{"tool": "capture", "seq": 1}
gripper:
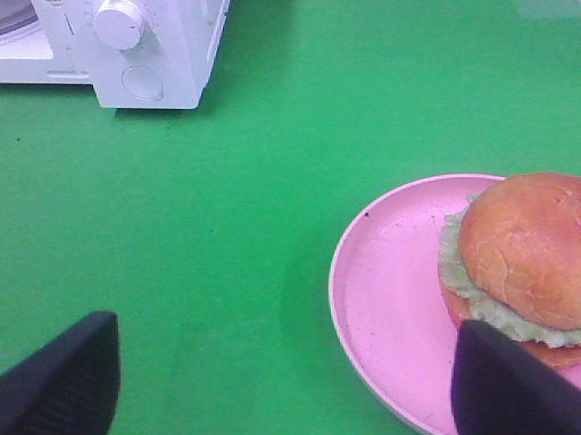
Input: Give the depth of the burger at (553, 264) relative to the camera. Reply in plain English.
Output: Roughly 0.306 metres.
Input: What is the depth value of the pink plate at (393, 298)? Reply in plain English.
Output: Its depth is about 0.399 metres.
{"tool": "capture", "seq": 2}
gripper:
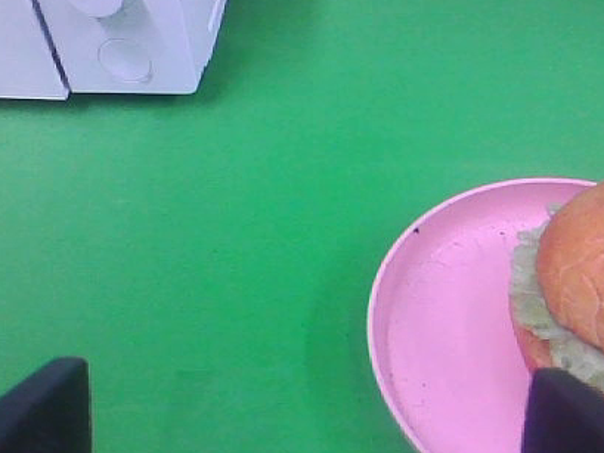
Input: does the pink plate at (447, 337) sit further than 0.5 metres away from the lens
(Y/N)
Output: N
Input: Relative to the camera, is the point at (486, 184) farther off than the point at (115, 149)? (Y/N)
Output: N
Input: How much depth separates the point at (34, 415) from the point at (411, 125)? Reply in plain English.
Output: The point at (411, 125) sits 0.414 metres further back.
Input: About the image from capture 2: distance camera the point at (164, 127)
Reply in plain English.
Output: The depth is 0.522 metres.
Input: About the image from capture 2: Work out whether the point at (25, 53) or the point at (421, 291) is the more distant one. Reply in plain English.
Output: Looks like the point at (25, 53).
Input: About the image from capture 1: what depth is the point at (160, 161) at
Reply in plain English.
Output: It's about 0.497 metres away.
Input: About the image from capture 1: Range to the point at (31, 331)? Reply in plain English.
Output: The depth is 0.398 metres.
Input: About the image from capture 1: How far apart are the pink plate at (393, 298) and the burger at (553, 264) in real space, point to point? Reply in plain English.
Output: Estimated: 0.119 metres.
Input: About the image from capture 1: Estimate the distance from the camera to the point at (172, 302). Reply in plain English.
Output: 0.408 metres, roughly.
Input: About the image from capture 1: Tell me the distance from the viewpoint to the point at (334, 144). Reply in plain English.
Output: Looks like 0.502 metres.
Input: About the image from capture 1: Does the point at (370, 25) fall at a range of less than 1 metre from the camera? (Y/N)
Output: Y
